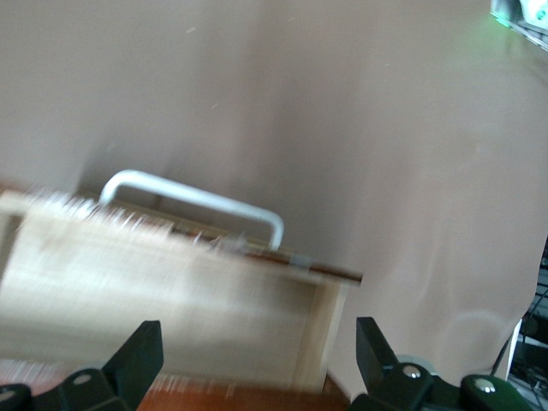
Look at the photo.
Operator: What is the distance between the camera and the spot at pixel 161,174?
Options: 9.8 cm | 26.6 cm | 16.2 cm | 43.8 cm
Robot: 43.8 cm
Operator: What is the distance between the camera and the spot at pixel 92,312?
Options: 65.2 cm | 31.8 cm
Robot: 31.8 cm
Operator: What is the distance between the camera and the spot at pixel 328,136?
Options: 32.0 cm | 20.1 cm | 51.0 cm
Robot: 51.0 cm
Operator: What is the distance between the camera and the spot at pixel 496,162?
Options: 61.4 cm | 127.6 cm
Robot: 61.4 cm
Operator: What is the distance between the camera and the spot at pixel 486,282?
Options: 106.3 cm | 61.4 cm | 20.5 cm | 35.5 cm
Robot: 61.4 cm
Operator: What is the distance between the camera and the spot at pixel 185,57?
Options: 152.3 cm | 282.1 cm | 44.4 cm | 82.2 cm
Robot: 44.4 cm
